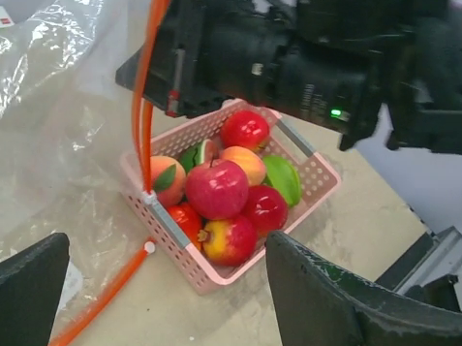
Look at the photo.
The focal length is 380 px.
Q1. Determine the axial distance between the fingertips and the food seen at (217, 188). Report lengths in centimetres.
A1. about 21.2 centimeters

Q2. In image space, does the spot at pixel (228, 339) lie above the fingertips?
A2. no

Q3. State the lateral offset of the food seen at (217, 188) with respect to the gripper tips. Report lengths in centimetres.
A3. 4.6 centimeters to the right

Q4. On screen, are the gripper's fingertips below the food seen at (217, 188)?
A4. yes

